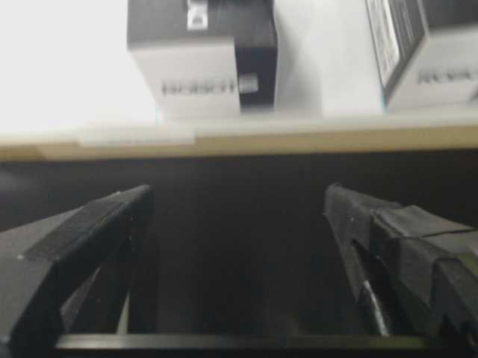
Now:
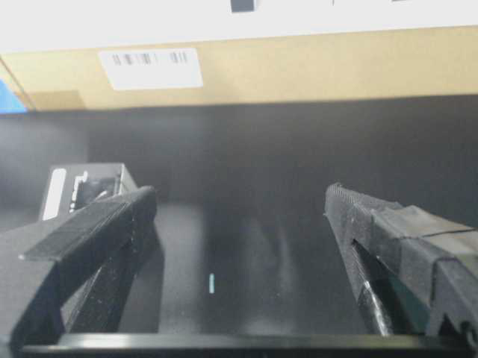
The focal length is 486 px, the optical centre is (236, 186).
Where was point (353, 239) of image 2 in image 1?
on the gripper
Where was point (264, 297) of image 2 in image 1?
out of view
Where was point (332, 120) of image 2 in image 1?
[358, 179]
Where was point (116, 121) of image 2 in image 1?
[88, 177]
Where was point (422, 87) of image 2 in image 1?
[472, 140]
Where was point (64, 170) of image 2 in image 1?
hidden
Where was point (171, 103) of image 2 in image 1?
[156, 154]
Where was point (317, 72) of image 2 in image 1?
[344, 132]
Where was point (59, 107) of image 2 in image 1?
[14, 158]
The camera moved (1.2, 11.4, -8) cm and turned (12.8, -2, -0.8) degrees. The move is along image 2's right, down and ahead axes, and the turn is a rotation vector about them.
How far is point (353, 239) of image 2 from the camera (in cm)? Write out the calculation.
Same point in image 1: it moves with the camera, so can't triangulate
Depth: about 14.0 cm
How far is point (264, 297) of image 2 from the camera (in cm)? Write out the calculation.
Same point in image 1: out of view, so can't triangulate
Depth: about 30.9 cm
